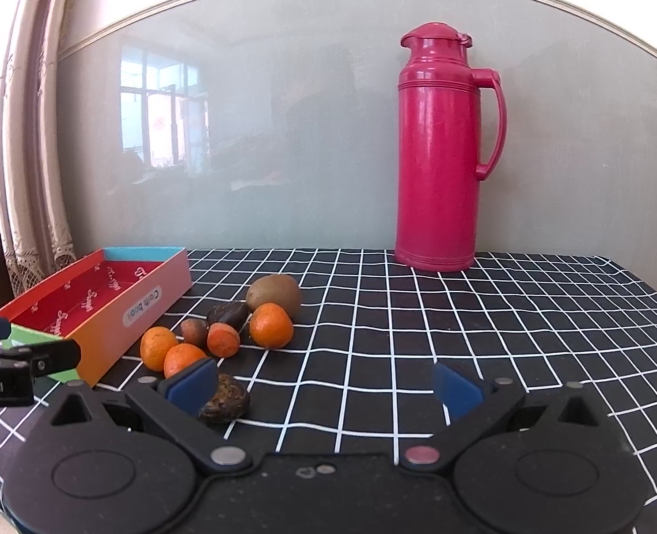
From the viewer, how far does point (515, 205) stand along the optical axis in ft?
1.775

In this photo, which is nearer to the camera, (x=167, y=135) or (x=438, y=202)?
(x=438, y=202)

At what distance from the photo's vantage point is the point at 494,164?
0.416 m

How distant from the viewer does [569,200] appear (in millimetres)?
517

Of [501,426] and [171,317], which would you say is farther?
[171,317]

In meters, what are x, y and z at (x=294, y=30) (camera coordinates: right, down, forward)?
(-0.061, -0.431, 0.484)

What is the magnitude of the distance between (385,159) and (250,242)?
297 mm

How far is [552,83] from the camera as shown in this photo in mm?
448

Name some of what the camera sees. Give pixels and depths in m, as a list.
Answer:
- kiwi (273, 293): 0.323 m
- open shallow box (127, 301): 0.289 m
- dark wrinkled fruit (225, 398): 0.210 m
- tall pink thermos jug (445, 151): 0.426 m

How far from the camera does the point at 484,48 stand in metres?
0.451

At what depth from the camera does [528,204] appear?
0.536 m

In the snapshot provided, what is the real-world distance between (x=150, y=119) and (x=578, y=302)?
82.7 centimetres

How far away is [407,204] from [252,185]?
28.6cm

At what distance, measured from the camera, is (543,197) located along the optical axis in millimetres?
526

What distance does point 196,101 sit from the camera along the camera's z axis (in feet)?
1.793

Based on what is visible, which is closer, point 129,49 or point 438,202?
point 438,202

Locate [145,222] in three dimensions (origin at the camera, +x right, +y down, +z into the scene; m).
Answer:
(-0.404, -0.102, 0.643)

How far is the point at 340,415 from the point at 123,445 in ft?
0.634
